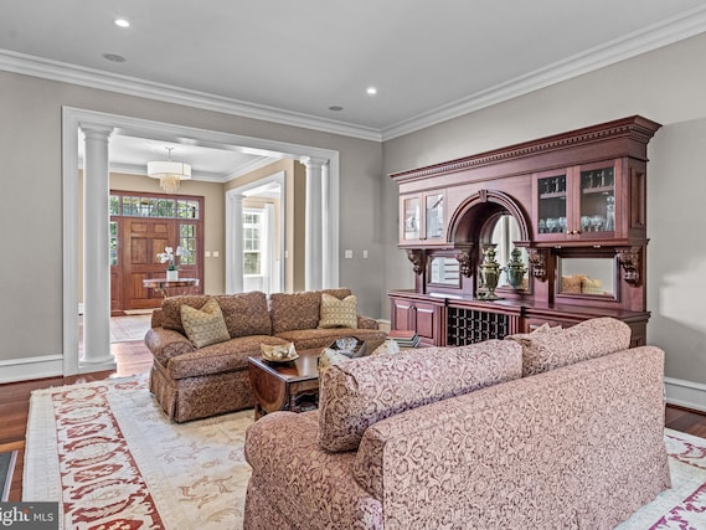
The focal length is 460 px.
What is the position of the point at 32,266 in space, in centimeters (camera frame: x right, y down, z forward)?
(-303, 1, 443)

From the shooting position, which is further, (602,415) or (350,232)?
(350,232)

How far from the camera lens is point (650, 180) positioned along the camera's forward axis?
142 inches

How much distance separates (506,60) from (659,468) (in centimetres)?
348

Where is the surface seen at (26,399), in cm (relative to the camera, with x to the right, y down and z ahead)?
(-265, 109, 381)

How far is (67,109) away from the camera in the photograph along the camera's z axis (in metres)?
4.54

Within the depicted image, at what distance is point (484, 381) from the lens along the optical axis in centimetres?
163

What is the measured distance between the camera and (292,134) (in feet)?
19.2

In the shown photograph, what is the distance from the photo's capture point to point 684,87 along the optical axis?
3416 mm

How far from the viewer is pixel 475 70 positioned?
437 cm

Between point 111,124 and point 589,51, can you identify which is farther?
point 111,124

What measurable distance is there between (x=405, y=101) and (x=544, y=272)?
2560mm

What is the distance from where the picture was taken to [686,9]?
3.21 m

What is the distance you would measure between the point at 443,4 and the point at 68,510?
371cm

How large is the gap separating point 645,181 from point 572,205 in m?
0.59

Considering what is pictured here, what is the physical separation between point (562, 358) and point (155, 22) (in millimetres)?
3719

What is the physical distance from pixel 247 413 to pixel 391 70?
11.0ft

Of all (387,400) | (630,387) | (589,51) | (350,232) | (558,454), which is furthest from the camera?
(350,232)

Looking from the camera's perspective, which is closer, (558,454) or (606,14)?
(558,454)

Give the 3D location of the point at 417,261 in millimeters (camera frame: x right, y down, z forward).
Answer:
(794, -45, 5552)

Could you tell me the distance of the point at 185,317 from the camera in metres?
3.67

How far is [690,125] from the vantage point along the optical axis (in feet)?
11.1

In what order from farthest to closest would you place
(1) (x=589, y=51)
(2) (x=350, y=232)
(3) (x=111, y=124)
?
(2) (x=350, y=232), (3) (x=111, y=124), (1) (x=589, y=51)
